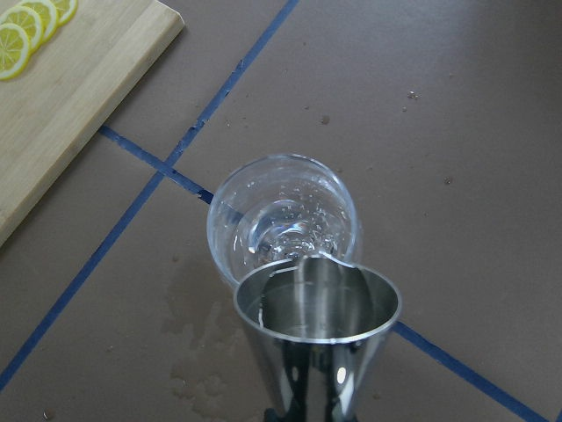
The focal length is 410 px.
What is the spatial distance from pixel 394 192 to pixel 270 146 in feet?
0.41

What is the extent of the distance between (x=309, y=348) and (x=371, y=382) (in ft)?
0.66

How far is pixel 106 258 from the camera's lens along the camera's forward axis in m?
0.38

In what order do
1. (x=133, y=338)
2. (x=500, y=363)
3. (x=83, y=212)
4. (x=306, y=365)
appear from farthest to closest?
(x=83, y=212)
(x=133, y=338)
(x=500, y=363)
(x=306, y=365)

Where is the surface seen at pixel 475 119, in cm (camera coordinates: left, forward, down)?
(-18.1, 38.0, -8.8)

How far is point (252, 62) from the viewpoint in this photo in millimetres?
416

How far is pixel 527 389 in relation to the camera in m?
0.32

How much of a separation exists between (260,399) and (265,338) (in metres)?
0.20

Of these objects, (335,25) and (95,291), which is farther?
(335,25)

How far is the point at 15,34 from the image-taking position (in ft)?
1.36

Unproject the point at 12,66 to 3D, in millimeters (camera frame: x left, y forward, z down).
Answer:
(273, 413, -149)

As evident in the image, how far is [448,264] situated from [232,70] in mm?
278

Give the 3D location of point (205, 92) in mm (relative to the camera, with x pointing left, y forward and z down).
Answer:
(76, 412, -121)

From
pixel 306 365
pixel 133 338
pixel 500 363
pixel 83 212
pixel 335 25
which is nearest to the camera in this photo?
pixel 306 365

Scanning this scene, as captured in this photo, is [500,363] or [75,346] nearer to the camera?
[500,363]

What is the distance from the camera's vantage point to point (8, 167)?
1.282 ft

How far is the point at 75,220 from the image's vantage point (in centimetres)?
39.0

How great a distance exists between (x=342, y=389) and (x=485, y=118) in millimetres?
313

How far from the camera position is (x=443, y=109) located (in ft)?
1.26

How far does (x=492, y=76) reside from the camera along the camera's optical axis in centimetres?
39.0

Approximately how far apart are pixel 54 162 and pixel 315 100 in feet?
0.84

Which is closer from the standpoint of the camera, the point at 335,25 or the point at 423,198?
the point at 423,198

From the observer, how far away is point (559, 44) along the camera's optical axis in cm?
39.2
